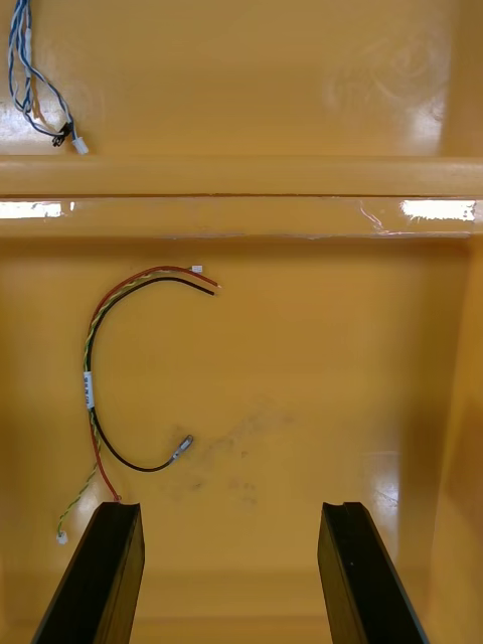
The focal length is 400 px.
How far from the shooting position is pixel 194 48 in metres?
0.204

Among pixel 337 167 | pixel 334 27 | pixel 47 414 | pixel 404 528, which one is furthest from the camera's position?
pixel 404 528

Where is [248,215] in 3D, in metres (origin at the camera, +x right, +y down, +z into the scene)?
(0.006, -0.043, 0.161)

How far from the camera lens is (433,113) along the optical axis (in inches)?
8.41

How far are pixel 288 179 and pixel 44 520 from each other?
0.864ft

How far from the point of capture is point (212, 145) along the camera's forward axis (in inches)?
8.46

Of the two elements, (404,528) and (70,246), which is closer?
(70,246)

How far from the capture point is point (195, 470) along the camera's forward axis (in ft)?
0.845

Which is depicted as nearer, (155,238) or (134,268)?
(155,238)

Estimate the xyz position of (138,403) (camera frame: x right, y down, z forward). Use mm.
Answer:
(-59, 50, 246)

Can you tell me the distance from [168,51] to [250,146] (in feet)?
0.206

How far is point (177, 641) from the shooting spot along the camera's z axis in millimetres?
280

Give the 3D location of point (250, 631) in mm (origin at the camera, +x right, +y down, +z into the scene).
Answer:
(12, 224, 284)

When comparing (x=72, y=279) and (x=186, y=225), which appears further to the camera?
(x=72, y=279)

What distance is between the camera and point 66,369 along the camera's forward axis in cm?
24.1

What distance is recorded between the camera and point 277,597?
28.1 centimetres

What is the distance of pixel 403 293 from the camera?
0.235 metres

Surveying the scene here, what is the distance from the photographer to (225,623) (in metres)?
0.285

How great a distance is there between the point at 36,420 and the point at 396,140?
270 mm

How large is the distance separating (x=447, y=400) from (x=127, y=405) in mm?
201

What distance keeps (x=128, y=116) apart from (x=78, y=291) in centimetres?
10.0

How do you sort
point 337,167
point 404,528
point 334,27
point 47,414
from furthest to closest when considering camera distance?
1. point 404,528
2. point 47,414
3. point 334,27
4. point 337,167

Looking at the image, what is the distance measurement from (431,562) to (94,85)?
36.9cm
